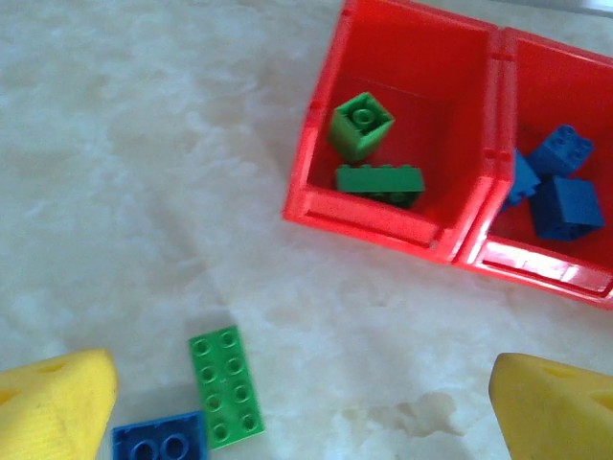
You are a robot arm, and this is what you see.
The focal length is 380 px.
Operator: Does the hand's line of travel pass the green lego near (226, 390) at a distance of 5 cm or less?
Robot: No
Operator: Say the move that gets the fingers lined up with the blue brick near (565, 150).
Robot: 20.5 cm right / 0.2 cm up
Operator: Can you tell me the distance from the gripper's fingers to the blue lego near (170, 438)?
Robot: Roughly 15.4 cm
Operator: How far forward of the tool tip is the blue brick near (565, 150), along the tool axis?
Robot: Roughly 22.2 cm
Operator: What is the remaining forward travel for the fingers to reach the green lego near (226, 390)?
Robot: Roughly 8.6 cm
